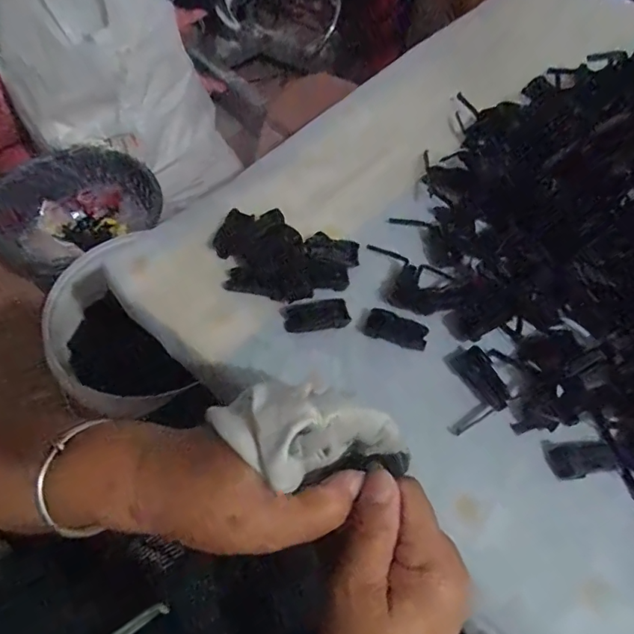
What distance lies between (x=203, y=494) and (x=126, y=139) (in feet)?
2.665

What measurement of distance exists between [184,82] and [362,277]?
0.755m

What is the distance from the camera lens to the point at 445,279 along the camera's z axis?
15.55 inches

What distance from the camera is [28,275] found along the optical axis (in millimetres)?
872

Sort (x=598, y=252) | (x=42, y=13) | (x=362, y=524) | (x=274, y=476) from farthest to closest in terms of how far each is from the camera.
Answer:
(x=42, y=13) → (x=598, y=252) → (x=362, y=524) → (x=274, y=476)

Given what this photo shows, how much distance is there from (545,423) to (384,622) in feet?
0.654

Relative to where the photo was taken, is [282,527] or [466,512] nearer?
[282,527]

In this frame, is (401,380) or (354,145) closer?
(401,380)

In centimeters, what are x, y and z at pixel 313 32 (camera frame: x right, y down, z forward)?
(-1.0, -87.7, 144.5)

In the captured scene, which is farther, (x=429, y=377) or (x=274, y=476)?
(x=429, y=377)

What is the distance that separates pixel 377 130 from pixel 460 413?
31.5 centimetres

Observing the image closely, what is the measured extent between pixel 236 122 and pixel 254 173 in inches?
36.33

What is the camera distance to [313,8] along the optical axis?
1.376 metres

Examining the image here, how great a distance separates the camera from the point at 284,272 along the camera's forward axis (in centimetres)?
38.3

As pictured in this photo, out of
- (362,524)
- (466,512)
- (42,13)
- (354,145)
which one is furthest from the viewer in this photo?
(42,13)

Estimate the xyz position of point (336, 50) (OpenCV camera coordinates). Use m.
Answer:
(0.063, -0.883, 1.554)

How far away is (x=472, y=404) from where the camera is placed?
1.121 ft

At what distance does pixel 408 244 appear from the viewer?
41.7 cm

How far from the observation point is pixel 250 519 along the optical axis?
207 mm

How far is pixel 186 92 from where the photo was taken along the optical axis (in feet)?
3.109

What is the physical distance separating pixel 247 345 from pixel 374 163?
0.247 meters

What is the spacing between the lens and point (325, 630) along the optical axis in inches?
7.96

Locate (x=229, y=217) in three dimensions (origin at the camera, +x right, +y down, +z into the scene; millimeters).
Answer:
(-76, -87, 408)
